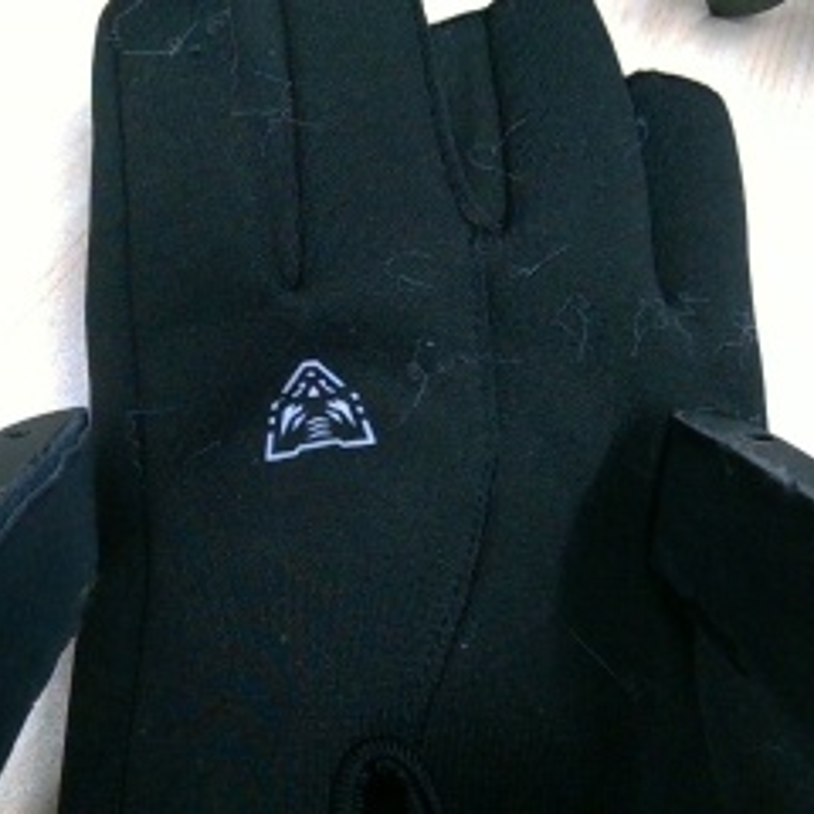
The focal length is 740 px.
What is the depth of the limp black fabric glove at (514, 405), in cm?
9.9
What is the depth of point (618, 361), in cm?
9.7
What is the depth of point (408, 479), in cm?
9.0
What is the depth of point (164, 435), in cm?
9.4
